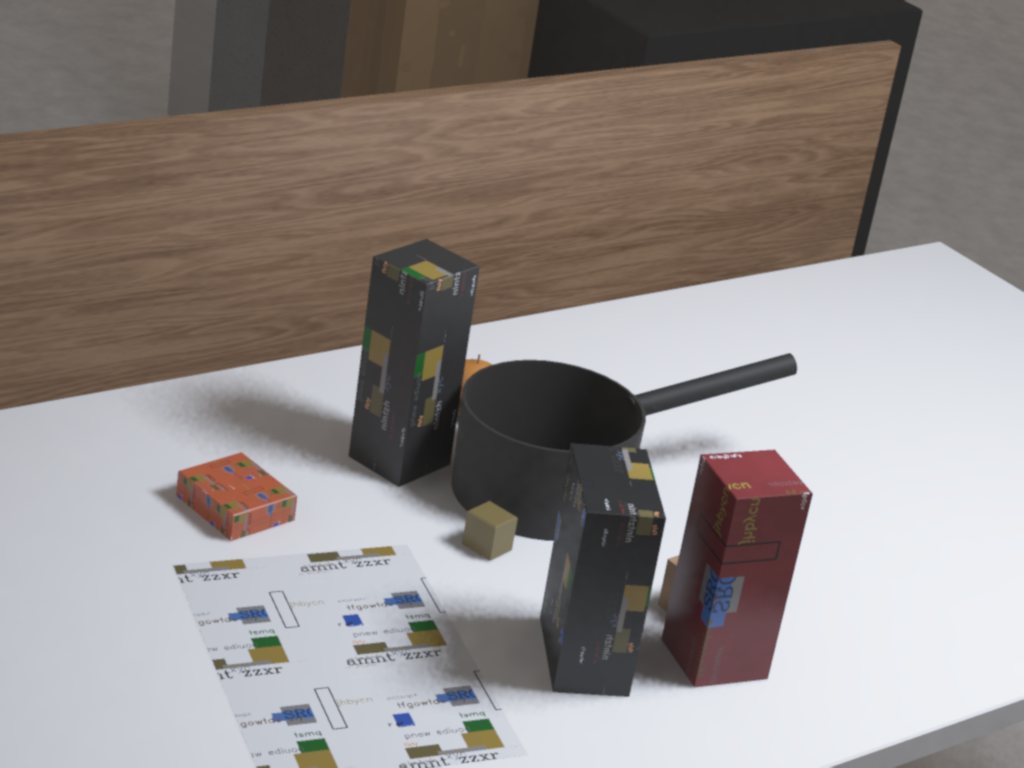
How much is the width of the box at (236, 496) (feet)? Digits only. 0.3
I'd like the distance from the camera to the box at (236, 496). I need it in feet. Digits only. 6.2
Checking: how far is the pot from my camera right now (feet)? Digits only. 6.8
